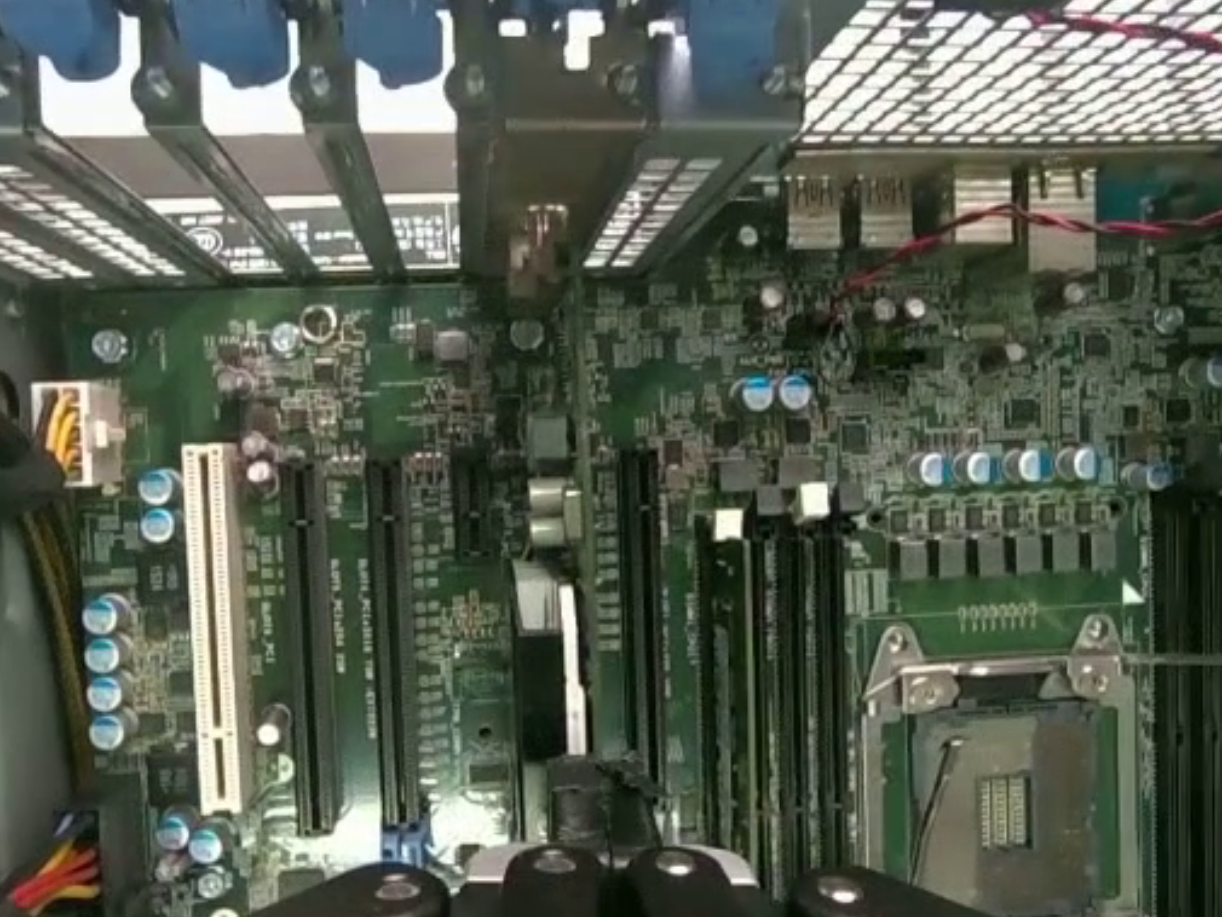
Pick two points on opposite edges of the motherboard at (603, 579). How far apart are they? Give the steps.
True size ≈ 27.4 cm
Endpoints: (85, 569), (1150, 590)
Size in the image = √((1150 - 85)² + (590 - 569)²) = 1065 px
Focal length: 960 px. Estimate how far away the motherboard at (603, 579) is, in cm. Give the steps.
Depth = focal length · true size / size in the image = 960 · 27.4 / 1065 = 24.7 cm
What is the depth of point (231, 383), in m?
0.227
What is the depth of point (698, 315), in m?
0.240
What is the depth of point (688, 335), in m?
0.240
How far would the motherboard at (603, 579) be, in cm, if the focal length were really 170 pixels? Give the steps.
Depth = focal length · true size / size in the image = 170 · 27.4 / 1065 = 4.4 cm
